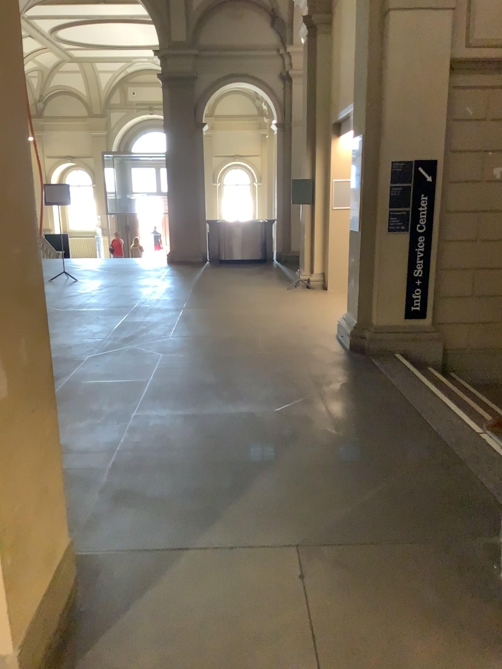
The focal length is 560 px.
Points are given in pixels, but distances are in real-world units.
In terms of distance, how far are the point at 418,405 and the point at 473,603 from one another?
2.09m

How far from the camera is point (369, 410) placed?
13.2 feet

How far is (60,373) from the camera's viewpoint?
16.0 ft

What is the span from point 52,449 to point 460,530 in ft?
6.07

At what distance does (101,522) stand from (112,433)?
105 centimetres

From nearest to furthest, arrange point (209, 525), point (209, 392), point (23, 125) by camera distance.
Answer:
point (23, 125) < point (209, 525) < point (209, 392)

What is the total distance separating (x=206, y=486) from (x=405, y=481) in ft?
3.53

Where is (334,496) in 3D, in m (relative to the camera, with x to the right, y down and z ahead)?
(0.44, 0.87, 2.87)

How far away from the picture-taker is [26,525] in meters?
1.72

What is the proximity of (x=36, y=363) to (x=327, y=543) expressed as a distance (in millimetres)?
1502

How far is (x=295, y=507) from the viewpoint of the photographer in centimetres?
278

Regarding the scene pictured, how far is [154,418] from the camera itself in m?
3.92

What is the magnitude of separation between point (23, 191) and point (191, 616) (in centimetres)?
161

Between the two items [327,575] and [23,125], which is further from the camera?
[327,575]

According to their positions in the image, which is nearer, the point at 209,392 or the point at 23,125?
the point at 23,125

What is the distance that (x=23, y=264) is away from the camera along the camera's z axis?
1694 mm

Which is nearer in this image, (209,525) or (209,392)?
(209,525)

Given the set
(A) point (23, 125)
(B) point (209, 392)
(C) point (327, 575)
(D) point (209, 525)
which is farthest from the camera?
(B) point (209, 392)

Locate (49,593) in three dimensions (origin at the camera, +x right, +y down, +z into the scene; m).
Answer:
(-0.69, 0.92, 1.92)

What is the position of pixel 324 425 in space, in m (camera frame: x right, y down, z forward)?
(0.50, 0.67, 3.75)

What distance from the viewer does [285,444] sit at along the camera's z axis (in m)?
3.48

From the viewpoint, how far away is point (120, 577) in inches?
89.6

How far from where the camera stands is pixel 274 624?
2023 millimetres
